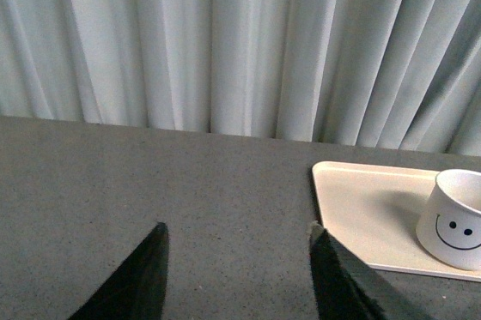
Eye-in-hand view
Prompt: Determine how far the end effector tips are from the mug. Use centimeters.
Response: 39.8 centimetres away.

